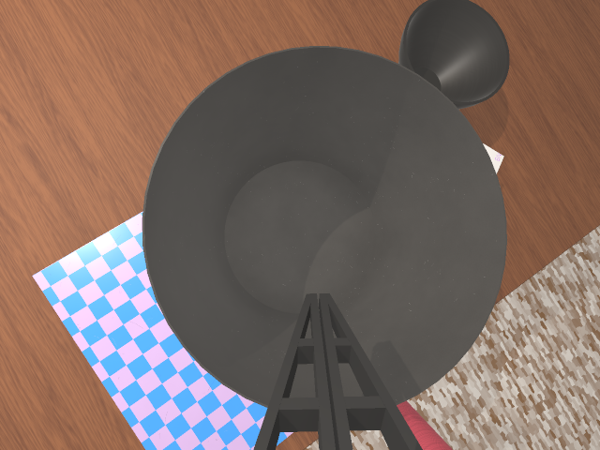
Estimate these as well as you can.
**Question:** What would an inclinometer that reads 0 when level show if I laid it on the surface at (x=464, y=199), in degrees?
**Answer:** About 88 deg.

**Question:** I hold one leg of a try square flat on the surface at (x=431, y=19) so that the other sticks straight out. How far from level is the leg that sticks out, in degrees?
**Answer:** About 23 deg.

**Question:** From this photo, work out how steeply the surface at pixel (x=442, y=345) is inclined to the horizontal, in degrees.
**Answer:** About 89 deg.

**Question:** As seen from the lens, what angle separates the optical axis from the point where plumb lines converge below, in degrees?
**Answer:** About 9 deg.

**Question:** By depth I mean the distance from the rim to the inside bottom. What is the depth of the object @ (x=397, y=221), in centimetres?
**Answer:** About 15 centimeters.

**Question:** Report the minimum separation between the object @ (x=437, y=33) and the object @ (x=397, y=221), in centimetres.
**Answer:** About 9 centimeters.

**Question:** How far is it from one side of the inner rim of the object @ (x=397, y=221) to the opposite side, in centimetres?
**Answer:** About 21 centimeters.

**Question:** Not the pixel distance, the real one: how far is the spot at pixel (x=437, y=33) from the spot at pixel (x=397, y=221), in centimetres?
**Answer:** About 24 centimeters.

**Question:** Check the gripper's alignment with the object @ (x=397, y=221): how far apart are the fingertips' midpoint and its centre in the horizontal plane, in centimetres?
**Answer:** About 4 centimeters.

